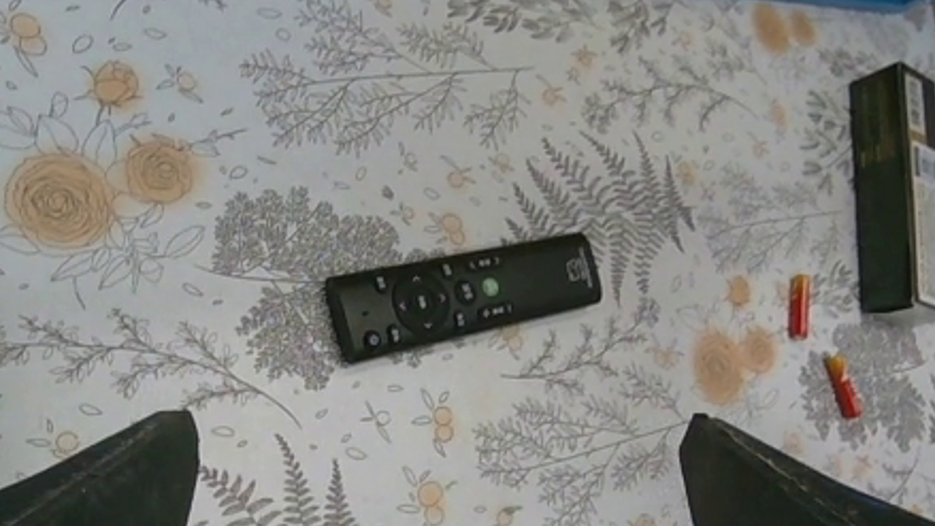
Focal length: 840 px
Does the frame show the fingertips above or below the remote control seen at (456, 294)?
below
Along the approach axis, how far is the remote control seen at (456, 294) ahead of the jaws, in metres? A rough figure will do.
0.18m
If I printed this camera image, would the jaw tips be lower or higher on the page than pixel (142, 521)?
higher
